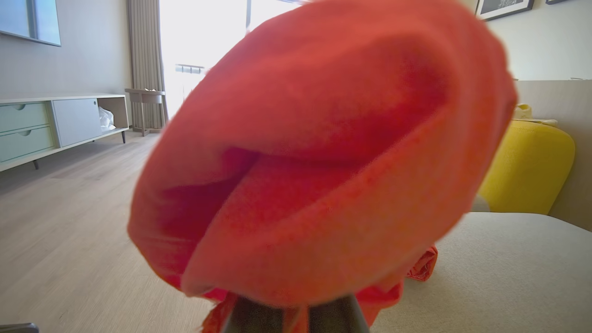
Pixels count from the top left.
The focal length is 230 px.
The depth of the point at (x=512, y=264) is 43 centimeters.
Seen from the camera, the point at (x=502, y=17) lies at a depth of 139 centimeters.
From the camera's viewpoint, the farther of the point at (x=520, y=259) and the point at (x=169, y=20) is the point at (x=169, y=20).
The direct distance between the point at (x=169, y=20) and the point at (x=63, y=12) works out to 143 centimeters.
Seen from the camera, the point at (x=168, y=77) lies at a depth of 299 centimeters.
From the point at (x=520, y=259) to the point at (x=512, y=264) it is 4 centimeters.
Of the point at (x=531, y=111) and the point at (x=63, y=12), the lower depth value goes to the point at (x=531, y=111).
